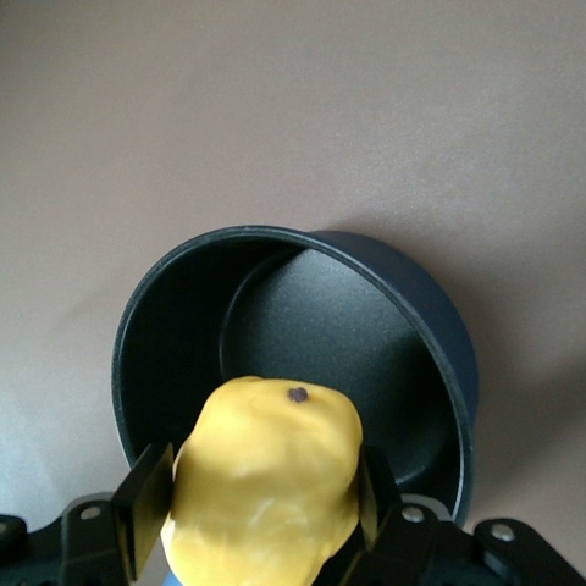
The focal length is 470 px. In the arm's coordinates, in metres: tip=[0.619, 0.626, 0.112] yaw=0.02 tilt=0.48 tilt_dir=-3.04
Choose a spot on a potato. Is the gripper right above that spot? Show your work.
Potato: pixel (260, 488)
Going straight down, the gripper lands at: (268, 466)
Error right in the image ≈ 0.011 m
Error up in the image ≈ 0.009 m, ignoring height (the point only appears below the landing spot because of the viewpoint)
Image right, in the arm's axes = (cos(yaw), sin(yaw)) = (cos(0.02), sin(0.02)) = (1.000, 0.020)
Image up, in the arm's axes = (-sin(yaw), cos(yaw)) = (-0.020, 1.000)
Move = error right × image right + error up × image up = 0.011 × (1.000, 0.020) + 0.009 × (-0.020, 1.000) = (0.011, 0.009) m
Goal = tip + move = (0.619, 0.626) + (0.011, 0.009) = (0.630, 0.635) m
Length of the move = √(0.011² + 0.009²) = 0.014 m
Lined up (within 0.02 m)? 0.014 < 0.02, so yes
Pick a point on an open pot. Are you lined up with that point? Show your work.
Open pot: pixel (308, 342)
Going straight down, the gripper lands at: (268, 466)
Error right in the image ≈ -0.034 m, ignoring height (the point only appears right of the landing spot because of the viewpoint)
Error up in the image ≈ 0.019 m
Image right, in the arm's axes = (cos(yaw), sin(yaw)) = (cos(0.02), sin(0.02)) = (1.000, 0.020)
Image up, in the arm's axes = (-sin(yaw), cos(yaw)) = (-0.020, 1.000)
Move = error right × image right + error up × image up = -0.034 × (1.000, 0.020) + 0.019 × (-0.020, 1.000) = (-0.034, 0.018) m
Goal = tip + move = (0.619, 0.626) + (-0.034, 0.018) = (0.585, 0.644) m
Length of the move = √((-0.034)² + 0.018²) = 0.038 m
Lined up (within 0.02 m)? 0.038 ≥ 0.02, so no
